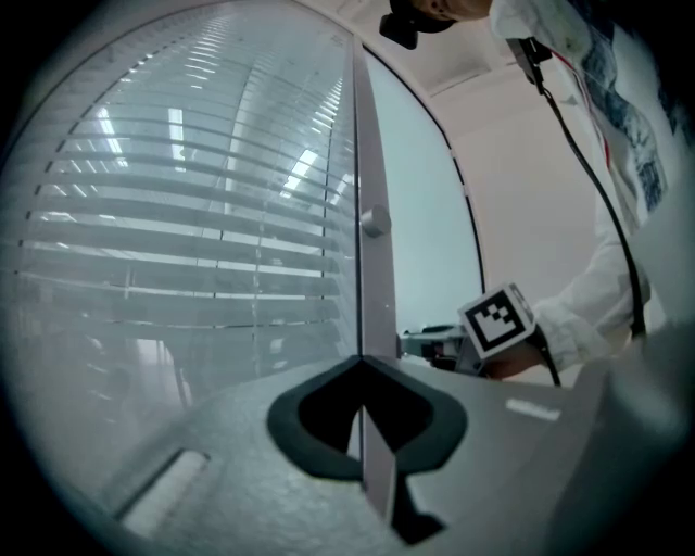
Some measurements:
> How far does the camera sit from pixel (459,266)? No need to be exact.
0.70m.
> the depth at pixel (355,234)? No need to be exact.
0.14m.
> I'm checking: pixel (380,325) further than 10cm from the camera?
Yes.
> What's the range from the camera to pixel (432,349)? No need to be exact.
0.20m.
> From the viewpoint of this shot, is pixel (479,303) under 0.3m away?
Yes.
